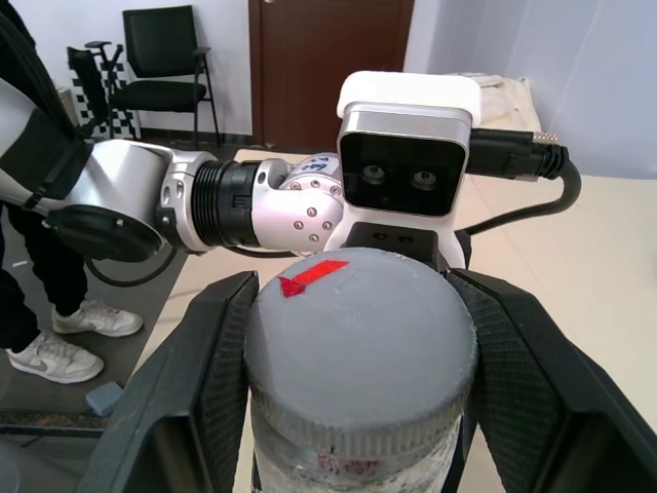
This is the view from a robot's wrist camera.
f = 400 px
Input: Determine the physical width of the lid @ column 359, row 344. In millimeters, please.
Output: 45 mm
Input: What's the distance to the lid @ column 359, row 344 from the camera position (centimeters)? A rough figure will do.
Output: 8 cm
